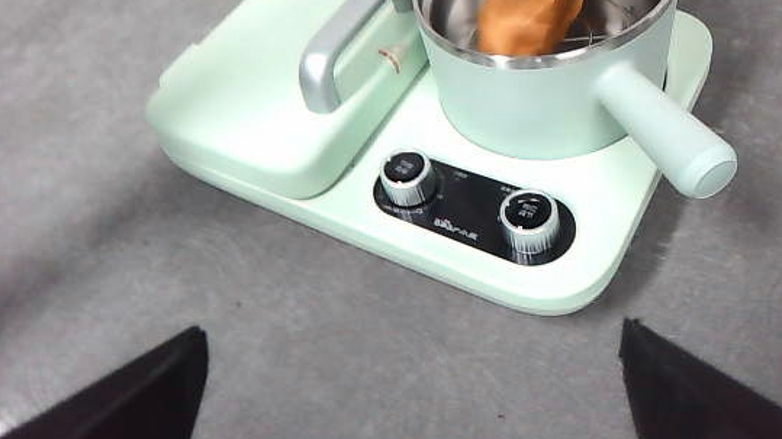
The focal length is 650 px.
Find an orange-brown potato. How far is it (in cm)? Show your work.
Position in the image: (528, 10)
Endpoints: (483, 2), (582, 2)
Apparent span = 582 - 483 = 99 px
Real span ~ 6.4 cm
Depth = focal length * real span / apparent span = 650 * 6.4 / 99 = 42.0 cm
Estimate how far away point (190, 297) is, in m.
0.479
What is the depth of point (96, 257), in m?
0.522
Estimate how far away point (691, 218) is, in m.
0.433
